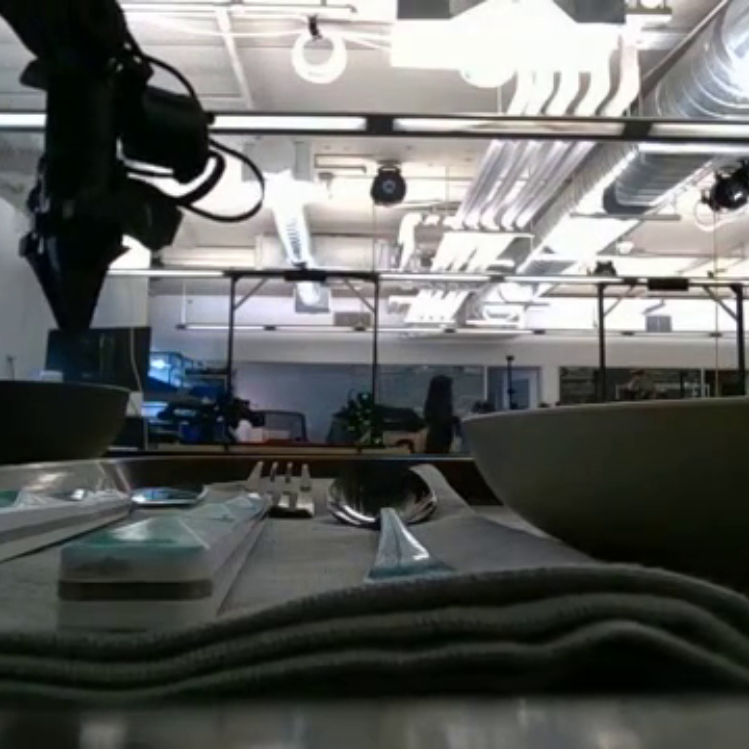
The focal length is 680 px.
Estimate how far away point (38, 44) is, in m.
0.561
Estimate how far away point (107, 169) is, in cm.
55.3
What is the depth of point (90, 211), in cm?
47.7
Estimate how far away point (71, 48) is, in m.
0.549
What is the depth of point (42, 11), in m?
0.524
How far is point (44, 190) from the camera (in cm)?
54.3
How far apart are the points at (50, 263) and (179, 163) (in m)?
0.143
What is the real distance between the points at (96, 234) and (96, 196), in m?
0.045
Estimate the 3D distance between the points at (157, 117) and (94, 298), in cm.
16.7
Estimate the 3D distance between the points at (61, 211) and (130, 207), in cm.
4.7
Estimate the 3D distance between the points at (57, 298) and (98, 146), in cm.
12.9
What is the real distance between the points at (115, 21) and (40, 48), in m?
0.070
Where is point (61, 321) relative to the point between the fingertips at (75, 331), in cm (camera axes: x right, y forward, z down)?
-1.7, 1.1, -0.9
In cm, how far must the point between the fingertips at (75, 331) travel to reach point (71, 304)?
3.5
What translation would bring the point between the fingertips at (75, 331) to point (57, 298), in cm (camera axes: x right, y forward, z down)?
-2.1, 1.2, -2.9
